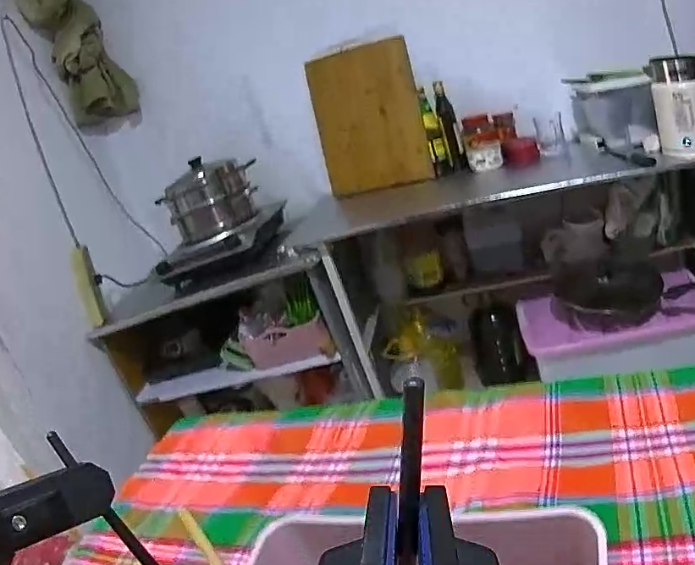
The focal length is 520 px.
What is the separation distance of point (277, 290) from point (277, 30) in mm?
828

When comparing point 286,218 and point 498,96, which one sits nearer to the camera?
point 498,96

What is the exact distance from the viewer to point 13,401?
116.2cm

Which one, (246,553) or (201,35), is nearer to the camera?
(246,553)

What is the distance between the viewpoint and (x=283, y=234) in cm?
148.6

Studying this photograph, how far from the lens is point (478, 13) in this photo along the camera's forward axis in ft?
4.488

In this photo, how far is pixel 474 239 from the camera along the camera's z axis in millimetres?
1488

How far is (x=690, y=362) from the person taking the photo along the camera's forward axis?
1.128 metres

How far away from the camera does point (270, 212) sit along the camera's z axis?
57.53 inches

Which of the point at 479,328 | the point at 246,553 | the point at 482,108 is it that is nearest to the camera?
the point at 246,553

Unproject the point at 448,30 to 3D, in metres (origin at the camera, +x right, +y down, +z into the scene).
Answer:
(0.275, -0.764, 1.407)

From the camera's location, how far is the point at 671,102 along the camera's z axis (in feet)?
3.160

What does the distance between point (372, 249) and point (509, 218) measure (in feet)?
1.339

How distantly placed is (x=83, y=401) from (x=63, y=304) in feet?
0.917

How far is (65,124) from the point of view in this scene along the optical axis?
1417mm

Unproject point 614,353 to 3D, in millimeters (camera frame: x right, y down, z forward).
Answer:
(659, 160, 1163)

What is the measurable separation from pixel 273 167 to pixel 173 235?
1.425 feet

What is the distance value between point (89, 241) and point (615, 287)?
59.08 inches

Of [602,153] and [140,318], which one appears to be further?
[140,318]

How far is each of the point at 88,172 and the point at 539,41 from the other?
1419mm

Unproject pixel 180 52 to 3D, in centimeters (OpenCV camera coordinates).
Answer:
(-56.0, -77.7, 155.8)

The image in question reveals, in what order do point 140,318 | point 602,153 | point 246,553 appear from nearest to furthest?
1. point 246,553
2. point 602,153
3. point 140,318

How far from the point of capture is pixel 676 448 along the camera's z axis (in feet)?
1.097
